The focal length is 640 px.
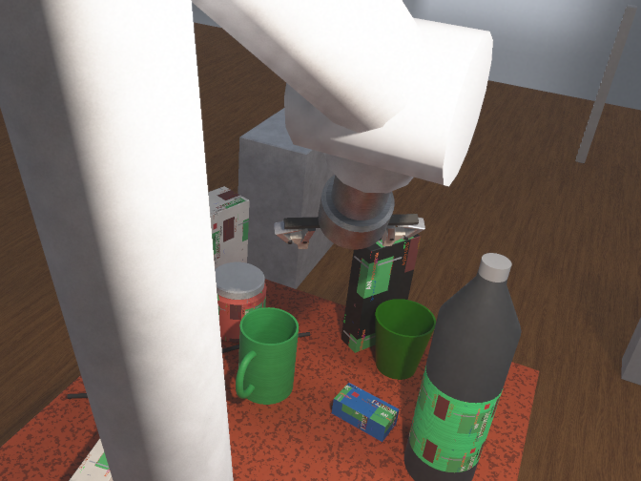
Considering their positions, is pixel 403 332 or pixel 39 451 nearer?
pixel 39 451

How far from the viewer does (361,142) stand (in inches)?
16.97

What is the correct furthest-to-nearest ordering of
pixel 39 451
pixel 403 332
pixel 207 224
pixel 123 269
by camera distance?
1. pixel 403 332
2. pixel 39 451
3. pixel 207 224
4. pixel 123 269

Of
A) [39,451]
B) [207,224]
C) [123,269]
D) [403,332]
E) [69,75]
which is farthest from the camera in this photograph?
[403,332]

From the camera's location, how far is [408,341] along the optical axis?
0.889 meters

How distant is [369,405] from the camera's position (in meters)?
0.853

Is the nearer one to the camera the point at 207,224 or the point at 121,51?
the point at 121,51

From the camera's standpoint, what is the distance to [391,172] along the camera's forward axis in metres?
0.478

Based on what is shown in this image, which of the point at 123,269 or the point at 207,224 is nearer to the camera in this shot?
the point at 123,269

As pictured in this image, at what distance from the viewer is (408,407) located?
2.947 ft

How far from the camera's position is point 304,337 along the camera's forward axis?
1.003 metres

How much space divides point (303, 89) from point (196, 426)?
205mm

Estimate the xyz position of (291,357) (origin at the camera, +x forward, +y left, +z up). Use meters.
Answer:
(0.853, 0.039, -0.156)

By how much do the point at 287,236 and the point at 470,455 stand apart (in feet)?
1.143

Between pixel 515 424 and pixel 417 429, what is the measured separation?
0.199m

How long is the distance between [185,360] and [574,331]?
2.309 meters

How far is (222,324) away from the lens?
95.4 centimetres

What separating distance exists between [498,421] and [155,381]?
67.7 centimetres

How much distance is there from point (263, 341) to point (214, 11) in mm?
668

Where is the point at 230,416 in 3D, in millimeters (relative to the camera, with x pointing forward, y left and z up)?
(850, 121, -236)

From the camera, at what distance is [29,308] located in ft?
7.222

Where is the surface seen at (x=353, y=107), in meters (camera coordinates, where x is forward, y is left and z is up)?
(0.387, -0.020, 0.080)

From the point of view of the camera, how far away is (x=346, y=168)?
486 mm
